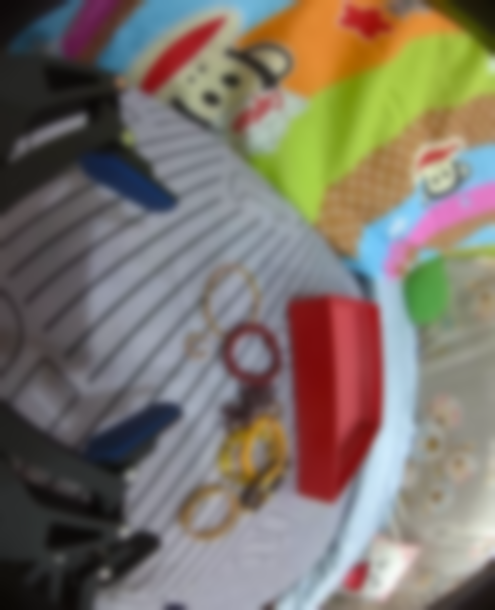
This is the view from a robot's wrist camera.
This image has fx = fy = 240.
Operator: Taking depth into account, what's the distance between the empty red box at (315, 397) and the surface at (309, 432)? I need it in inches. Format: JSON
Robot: {"result_in": 1.6}
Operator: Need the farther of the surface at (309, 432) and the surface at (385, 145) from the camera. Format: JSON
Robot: {"result": "surface at (385, 145)"}
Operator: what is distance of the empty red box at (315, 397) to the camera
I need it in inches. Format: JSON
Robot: {"result_in": 8.4}
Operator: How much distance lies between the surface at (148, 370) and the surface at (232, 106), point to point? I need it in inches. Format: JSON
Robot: {"result_in": 11.8}
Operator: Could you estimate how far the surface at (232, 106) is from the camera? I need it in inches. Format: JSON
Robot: {"result_in": 8.4}
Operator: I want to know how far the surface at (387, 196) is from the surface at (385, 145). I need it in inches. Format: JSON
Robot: {"result_in": 4.4}
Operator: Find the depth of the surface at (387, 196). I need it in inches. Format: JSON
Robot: {"result_in": 13.9}
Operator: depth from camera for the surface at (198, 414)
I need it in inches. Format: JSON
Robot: {"result_in": 5.9}
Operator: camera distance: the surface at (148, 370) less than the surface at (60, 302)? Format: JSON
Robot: {"result": false}
